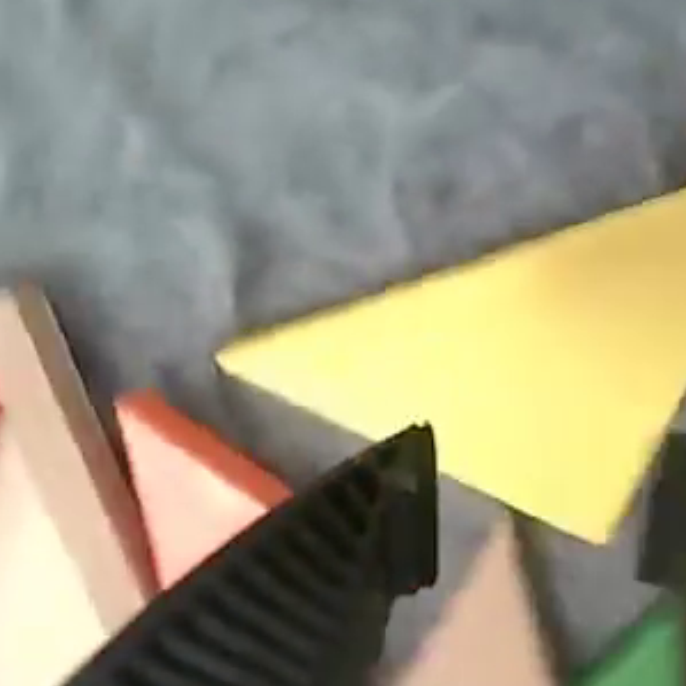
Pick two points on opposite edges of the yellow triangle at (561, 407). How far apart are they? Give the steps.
True size ≈ 5.0 cm
Endpoints: (508, 248), (606, 537)
Size in the image = √((606 − 508)² + (537 − 248)²) = 305 px
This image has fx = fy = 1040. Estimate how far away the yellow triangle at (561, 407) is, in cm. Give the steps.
Distance = focal length × true size / size in the image = 1040 × 5.0 / 305 = 17.0 cm
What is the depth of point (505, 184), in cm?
16.3
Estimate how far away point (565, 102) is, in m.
0.16
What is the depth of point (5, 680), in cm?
18.4
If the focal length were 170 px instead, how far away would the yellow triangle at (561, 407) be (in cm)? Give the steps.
Distance = focal length × true size / size in the image = 170 × 5.0 / 305 = 2.8 cm
